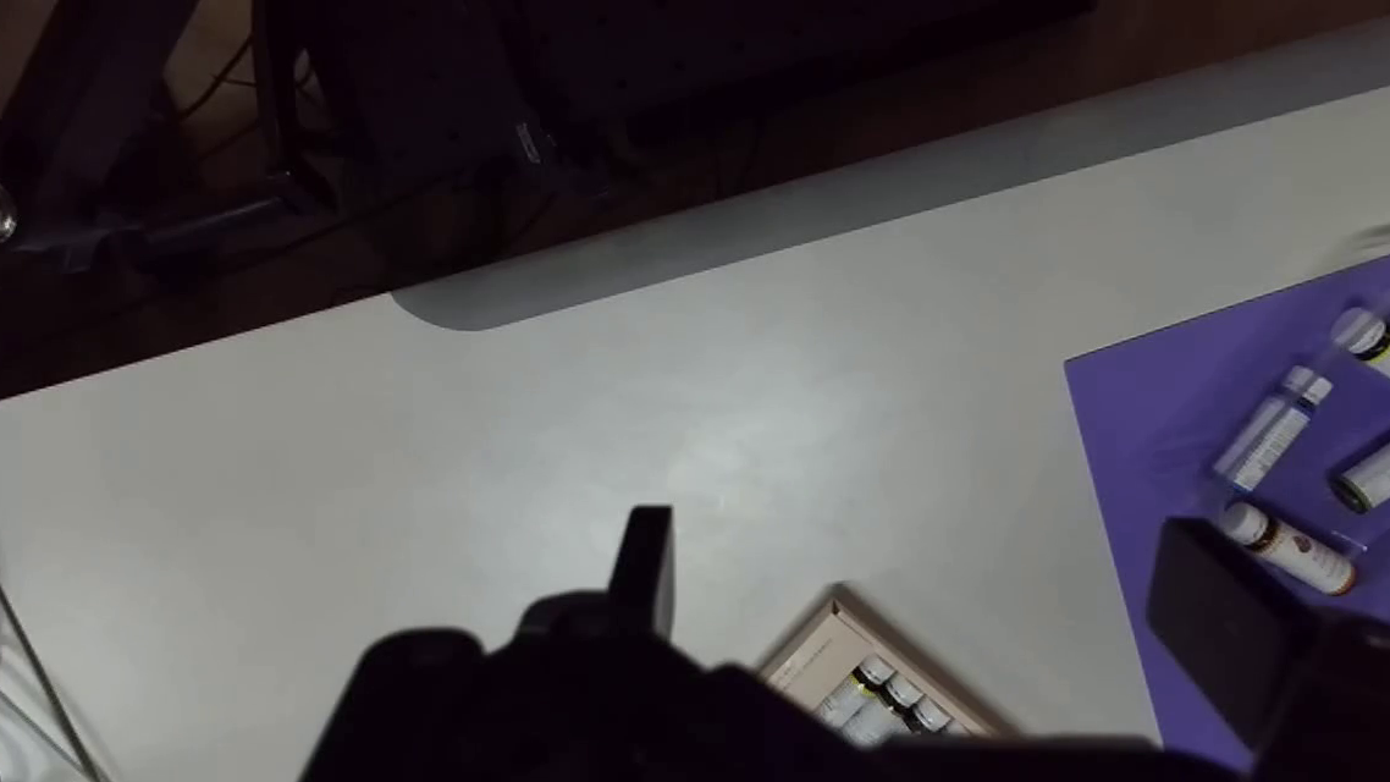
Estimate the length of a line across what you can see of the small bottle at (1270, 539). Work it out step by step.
Physical span ≈ 8.2 cm
Edges: (1223, 513), (1352, 584)
Span in the image = √((1352 − 1223)² + (584 − 513)²) = 147 px
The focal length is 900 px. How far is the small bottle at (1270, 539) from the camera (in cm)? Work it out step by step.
Distance = focal length × physical span / span in the image = 900 × 8.2 / 147 = 50.2 cm
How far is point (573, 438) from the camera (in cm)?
54.1
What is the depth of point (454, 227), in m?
1.282
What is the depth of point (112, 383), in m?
0.540
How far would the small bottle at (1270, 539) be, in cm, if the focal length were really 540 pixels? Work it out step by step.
Distance = focal length × physical span / span in the image = 540 × 8.2 / 147 = 30.1 cm
